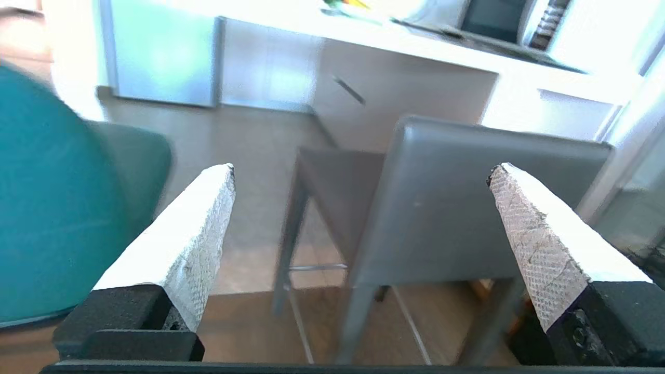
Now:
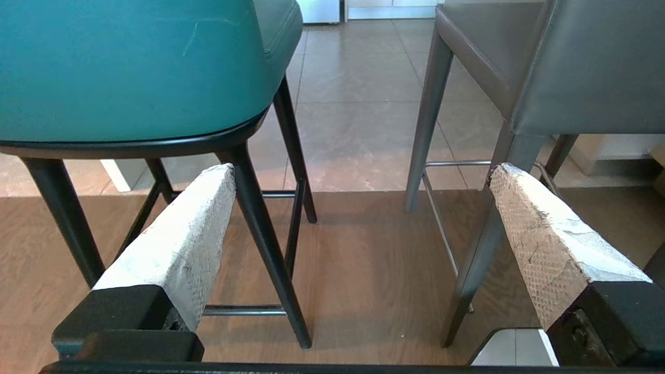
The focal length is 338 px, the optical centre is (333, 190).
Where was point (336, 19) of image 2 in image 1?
[209, 104]
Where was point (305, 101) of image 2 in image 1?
[172, 189]
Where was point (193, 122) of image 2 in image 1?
[39, 304]
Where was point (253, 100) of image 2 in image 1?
hidden
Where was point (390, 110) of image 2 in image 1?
[260, 204]
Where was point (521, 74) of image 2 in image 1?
[355, 245]
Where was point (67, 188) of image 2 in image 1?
out of view
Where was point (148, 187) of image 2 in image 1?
out of view
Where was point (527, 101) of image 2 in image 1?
[360, 265]
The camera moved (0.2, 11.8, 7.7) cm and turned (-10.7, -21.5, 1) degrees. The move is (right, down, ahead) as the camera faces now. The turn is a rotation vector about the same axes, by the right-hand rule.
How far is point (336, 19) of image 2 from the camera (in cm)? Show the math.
Match in image 1: (209, 104)
Lens distortion: small
With the camera's turn undone = (209, 104) rotated by (10.7, 21.5, -1) degrees = (336, 41)
Shift in y = 41 - 19 = 22 px
Pixels from centre = 41 - 190 = -149 px
Depth = (focal length · move down - pixels from centre · move ahead) / shift = (338 · 11.8 - (-149) · 7.7) / 22 = (3988.4 - (-1147.3)) / 22 = 5135.7 / 22 = 233.4 cm
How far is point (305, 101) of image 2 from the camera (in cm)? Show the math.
Match in image 1: (172, 189)
Lens distortion: small
With the camera's turn undone = (172, 189) rotated by (10.7, 21.5, -1) degrees = (308, 129)
Shift in y = 129 - 101 = 28 px
Pixels from centre = 129 - 190 = -61 px
Depth = (focal length · move down - pixels from centre · move ahead) / shift = (338 · 11.8 - (-61) · 7.7) / 28 = (3988.4 - (-469.7)) / 28 = 4458.1 / 28 = 159.2 cm
